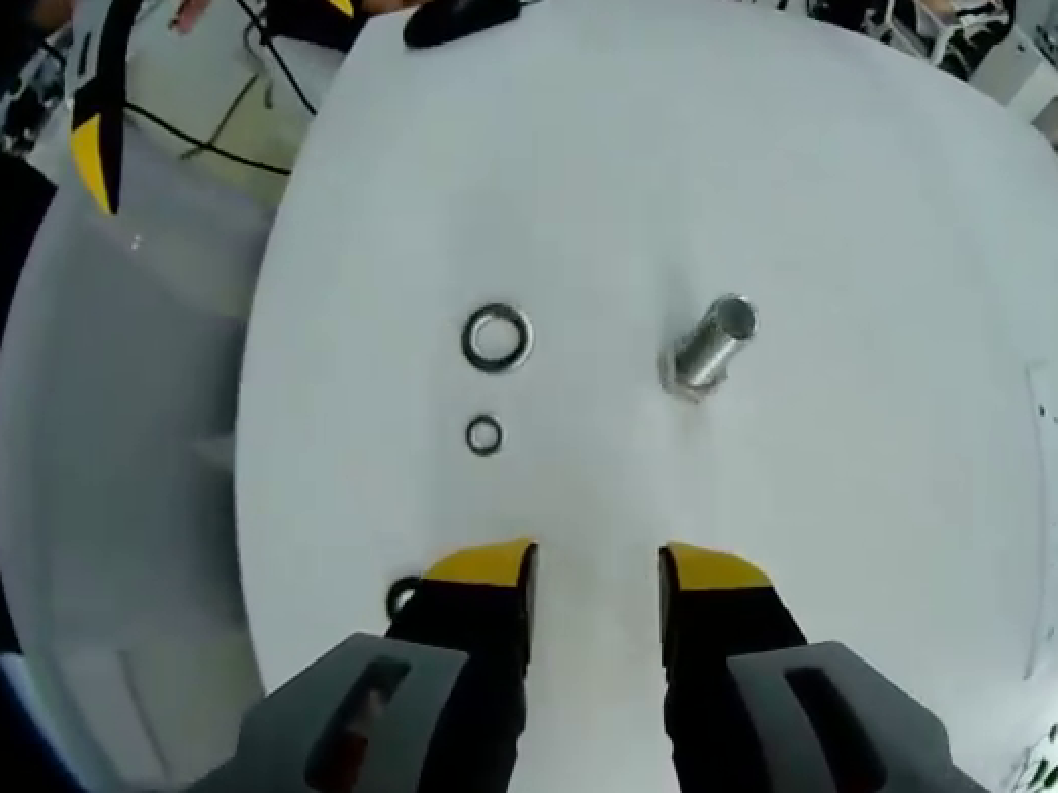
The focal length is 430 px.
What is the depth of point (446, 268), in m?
0.215
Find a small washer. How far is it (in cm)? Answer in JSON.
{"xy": [494, 312], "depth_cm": 20.7}
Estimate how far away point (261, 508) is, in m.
0.173
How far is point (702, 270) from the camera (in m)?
0.218
